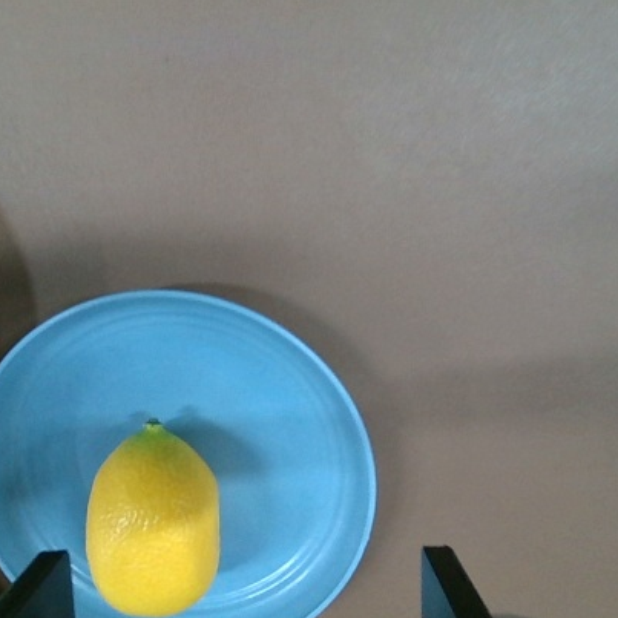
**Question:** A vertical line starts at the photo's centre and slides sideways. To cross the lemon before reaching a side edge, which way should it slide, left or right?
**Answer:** Left.

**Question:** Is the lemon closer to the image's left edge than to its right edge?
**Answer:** Yes.

